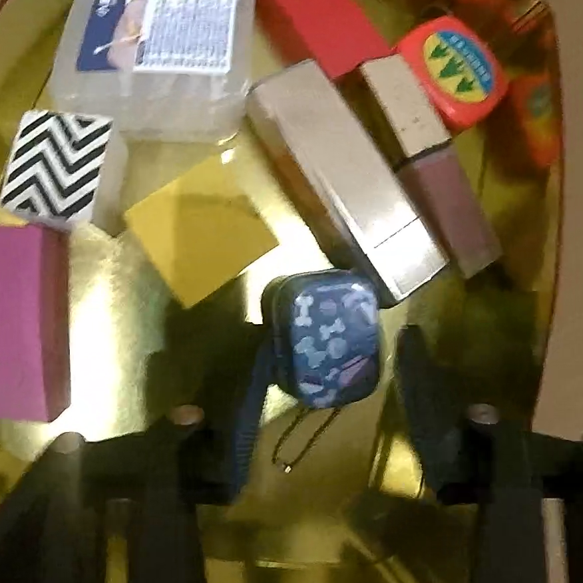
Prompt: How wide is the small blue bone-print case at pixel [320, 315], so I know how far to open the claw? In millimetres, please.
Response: 30 millimetres wide.

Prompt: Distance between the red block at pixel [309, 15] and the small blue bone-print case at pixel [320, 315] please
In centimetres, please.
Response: roughly 10 centimetres

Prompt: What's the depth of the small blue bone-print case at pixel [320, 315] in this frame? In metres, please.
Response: About 0.11 metres.

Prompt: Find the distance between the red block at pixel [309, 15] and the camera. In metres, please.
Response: It's roughly 0.13 metres from the lens.

